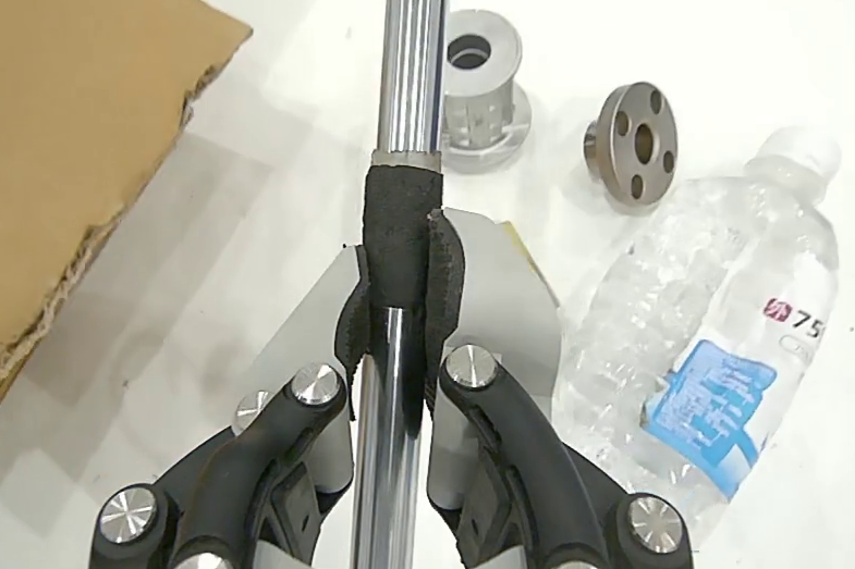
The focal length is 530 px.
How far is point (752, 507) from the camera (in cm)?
20.8
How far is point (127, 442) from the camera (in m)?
0.27
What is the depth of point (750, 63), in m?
0.27
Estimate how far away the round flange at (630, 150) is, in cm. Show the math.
Actual span: about 5.5 cm
Edge pixels: (630, 84), (630, 206)
Apparent span = 206 - 84 = 122 px
Depth = focal length * actual span / apparent span = 530 * 5.5 / 122 = 23.9 cm
